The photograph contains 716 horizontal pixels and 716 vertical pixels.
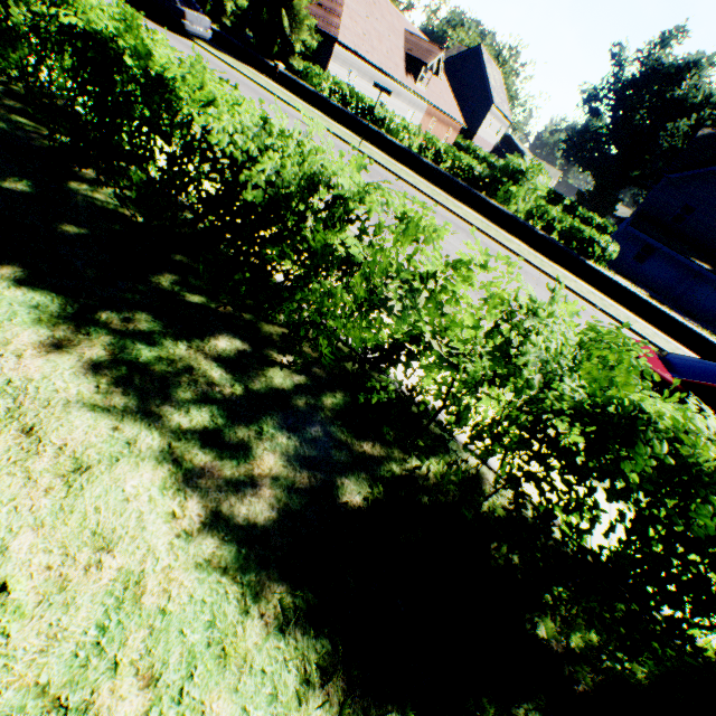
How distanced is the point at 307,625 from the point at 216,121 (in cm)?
354

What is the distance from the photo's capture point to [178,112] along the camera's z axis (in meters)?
3.20

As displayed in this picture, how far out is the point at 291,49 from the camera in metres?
21.7

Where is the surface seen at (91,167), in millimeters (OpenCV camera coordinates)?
(-3366, -2406, 4516)

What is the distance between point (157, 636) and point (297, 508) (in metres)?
1.01

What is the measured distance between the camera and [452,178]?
17328 millimetres

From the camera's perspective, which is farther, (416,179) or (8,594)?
(416,179)

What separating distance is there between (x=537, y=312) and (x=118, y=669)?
2.82 m

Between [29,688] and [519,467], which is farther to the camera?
[519,467]

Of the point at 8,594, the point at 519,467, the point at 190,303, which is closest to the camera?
the point at 8,594

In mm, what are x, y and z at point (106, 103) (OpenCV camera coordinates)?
(-2665, -2701, 3799)

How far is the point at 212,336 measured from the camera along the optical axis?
11.3ft

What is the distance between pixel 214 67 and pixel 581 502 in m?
20.7

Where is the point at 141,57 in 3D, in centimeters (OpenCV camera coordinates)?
(-202, -280, 334)

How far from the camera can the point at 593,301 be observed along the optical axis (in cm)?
1305

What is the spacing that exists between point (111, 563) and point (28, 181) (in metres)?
4.40

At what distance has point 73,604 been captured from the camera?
1.71 m

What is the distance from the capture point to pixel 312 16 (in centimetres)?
2295

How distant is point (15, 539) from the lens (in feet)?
5.89

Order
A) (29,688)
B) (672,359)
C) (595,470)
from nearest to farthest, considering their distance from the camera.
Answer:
(29,688)
(595,470)
(672,359)

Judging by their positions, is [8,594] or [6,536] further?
[6,536]

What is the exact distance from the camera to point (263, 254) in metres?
3.17

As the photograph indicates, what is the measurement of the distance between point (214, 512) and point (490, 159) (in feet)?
168
